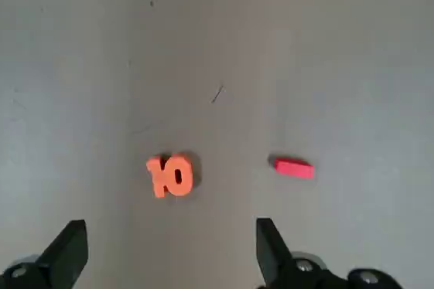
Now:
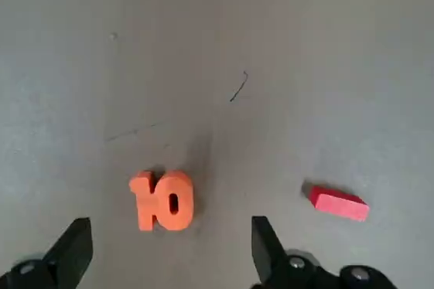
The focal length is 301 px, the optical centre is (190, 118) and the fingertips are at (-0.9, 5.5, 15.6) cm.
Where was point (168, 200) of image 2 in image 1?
[174, 174]
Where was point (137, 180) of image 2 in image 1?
[151, 162]
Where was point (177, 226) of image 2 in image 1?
[182, 192]
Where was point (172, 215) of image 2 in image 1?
[177, 184]
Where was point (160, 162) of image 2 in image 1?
[167, 148]
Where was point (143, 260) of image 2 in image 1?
[158, 220]
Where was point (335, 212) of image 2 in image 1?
[290, 173]
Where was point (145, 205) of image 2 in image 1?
[158, 179]
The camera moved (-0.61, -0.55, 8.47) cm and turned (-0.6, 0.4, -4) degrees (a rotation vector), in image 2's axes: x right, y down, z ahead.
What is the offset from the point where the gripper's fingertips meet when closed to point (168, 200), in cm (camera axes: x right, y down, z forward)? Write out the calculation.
Same point in image 1: (174, 174)
Lens distortion: small
Without the rotation = (174, 174) rotated by (0.6, -0.4, 4) degrees = (168, 169)
Parallax in y = 169 - 200 = -31 px
Pixels from centre = 169 - 118 = 51 px
Depth = (focal length * move down - pixels from centre * move ahead) / parallax = (301 * (-0.55) - 51 * 8.47) / (-31) = (-165.55 - 431.97) / (-31) = -597.52 / (-31) = 19.3 cm
Right of the camera = (x - centre x) * depth / focal length = (168 - 190) * 19.3 / 301 = -1.4 cm
Down from the camera = (y - centre y) * depth / focal length = (200 - 118) * 19.3 / 301 = 5.3 cm
Offset = (right, down, depth) - fingertips = (-1.4, 5.3, 19.3) - (-0.9, 5.5, 15.6) = (-0.5, -0.2, 3.7) cm
Would the fingertips close on that exact spot? no
